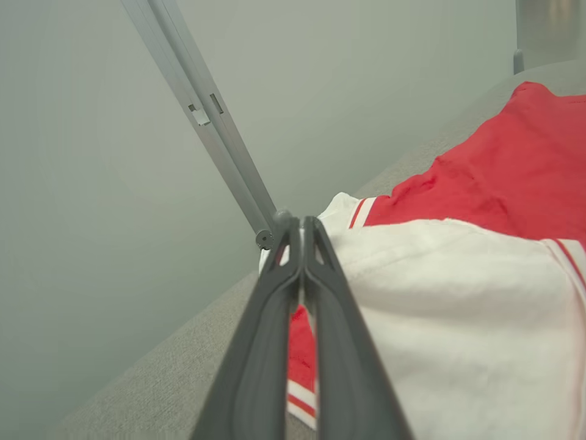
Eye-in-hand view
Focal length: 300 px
In this image, which is closer: the grey metal post at column 207, row 116 or the surface at column 561, row 191?
In this photo, of the grey metal post at column 207, row 116 and the surface at column 561, row 191, the one closer to the camera is the surface at column 561, row 191.
Work out how far the surface at column 150, row 378 is from the camera's viewpoint. Report lengths in mm.
The camera is separated from the surface at column 150, row 378 by 236 millimetres.
Of the two, the surface at column 230, row 247 and the surface at column 94, row 209, which one is farther back?
Measured from the camera, the farther of the surface at column 230, row 247 and the surface at column 94, row 209 is the surface at column 230, row 247.
Tell me which of the surface at column 46, row 421 and the surface at column 10, row 175 is more distant from the lens.
Comparing the surface at column 46, row 421 with the surface at column 10, row 175, the object at greater depth is the surface at column 46, row 421.
